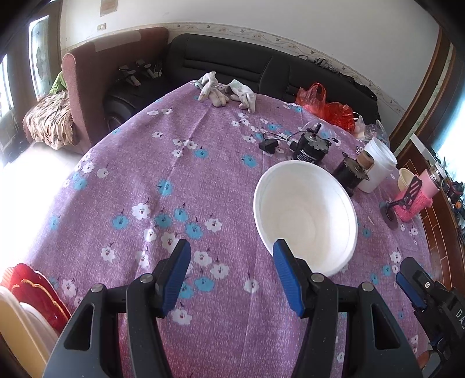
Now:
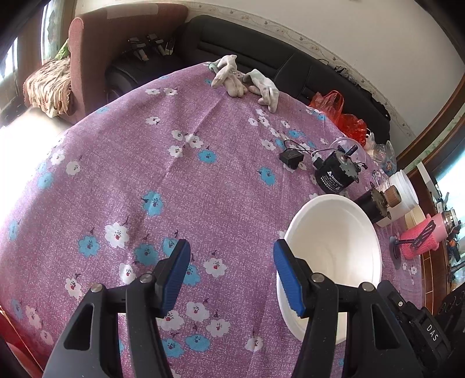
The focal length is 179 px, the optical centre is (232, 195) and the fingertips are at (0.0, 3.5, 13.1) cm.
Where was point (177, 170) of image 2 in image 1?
[180, 165]
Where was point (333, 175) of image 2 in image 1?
[305, 152]
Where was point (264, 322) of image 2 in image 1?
[257, 266]
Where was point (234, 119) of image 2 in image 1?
[220, 124]
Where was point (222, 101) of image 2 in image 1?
[209, 112]
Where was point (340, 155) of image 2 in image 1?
[309, 135]
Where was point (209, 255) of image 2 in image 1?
[208, 216]
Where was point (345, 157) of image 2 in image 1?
[313, 136]
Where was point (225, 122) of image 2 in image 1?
[212, 127]
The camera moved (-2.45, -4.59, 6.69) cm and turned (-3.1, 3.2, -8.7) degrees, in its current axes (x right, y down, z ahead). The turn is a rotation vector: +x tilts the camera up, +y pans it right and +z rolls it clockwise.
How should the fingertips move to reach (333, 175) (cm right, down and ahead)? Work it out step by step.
Match in image 1: (305, 152)
Lens distortion: too large to triangulate
Depth by eye ≈ 24.2 cm
Right of the camera ≈ 15.6 cm
Down from the camera ≈ -3.1 cm
From the fingertips = (right, down, depth) - fingertips = (15.6, -3.1, 24.2) - (0.0, 3.5, 13.1) = (15.6, -6.6, 11.1) cm
Between the fingers? no
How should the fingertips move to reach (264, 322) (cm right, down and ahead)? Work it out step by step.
Match in image 1: (257, 266)
Lens distortion: too large to triangulate
Depth by eye ≈ 13.9 cm
Right of the camera ≈ 3.1 cm
Down from the camera ≈ 12.2 cm
From the fingertips = (right, down, depth) - fingertips = (3.1, 12.2, 13.9) - (0.0, 3.5, 13.1) = (3.1, 8.7, 0.8) cm
Between the fingers? no
